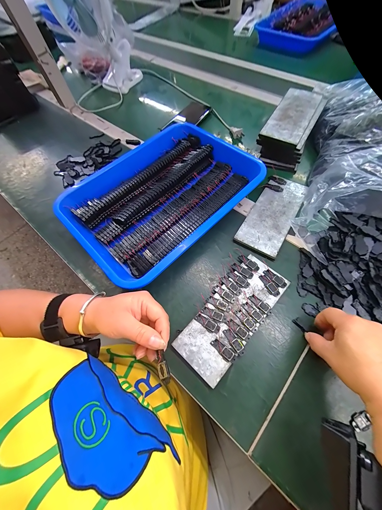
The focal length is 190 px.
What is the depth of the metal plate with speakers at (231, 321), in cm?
29.8
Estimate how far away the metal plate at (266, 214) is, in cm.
37.5
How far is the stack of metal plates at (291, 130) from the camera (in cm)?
44.1
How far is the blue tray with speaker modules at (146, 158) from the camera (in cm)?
38.7
